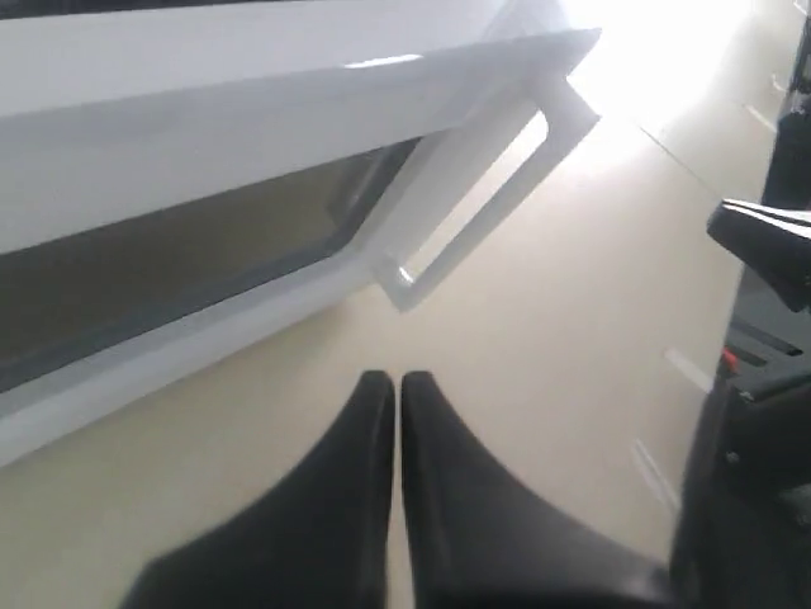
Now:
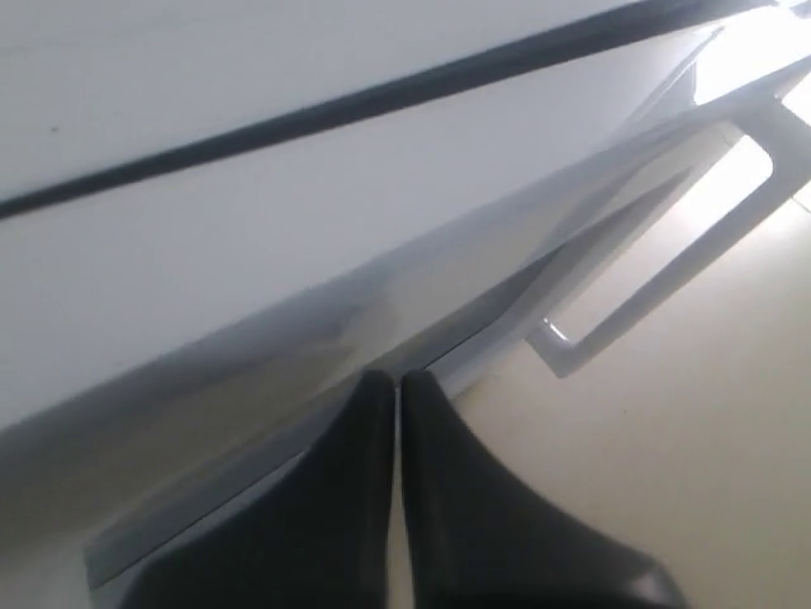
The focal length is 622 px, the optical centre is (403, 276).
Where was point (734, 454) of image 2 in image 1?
[513, 299]
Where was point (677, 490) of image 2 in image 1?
[461, 328]
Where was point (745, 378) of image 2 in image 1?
[530, 240]
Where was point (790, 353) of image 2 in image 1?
[572, 219]
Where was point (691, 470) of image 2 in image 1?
[475, 312]
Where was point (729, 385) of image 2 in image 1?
[516, 245]
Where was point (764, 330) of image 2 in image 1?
[552, 201]
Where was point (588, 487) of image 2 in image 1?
[385, 330]
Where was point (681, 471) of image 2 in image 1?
[466, 314]
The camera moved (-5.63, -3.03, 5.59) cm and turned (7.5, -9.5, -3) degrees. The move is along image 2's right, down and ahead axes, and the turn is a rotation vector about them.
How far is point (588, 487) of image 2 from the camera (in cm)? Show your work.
Match in image 1: (385, 330)
Lens distortion: small
Without the rotation = (385, 330) rotated by (-7.5, 9.5, 3) degrees = (484, 416)
Parallax in x = 484 - 588 = -104 px
Pixels from centre = 484 - 403 = 81 px
Depth = (focal length * move right - pixels from centre * move ahead) / parallax = (622 * (-5.63) - 81 * 5.59) / (-104) = (-3501.86 - 452.79) / (-104) = -3954.65 / (-104) = 38.0 cm
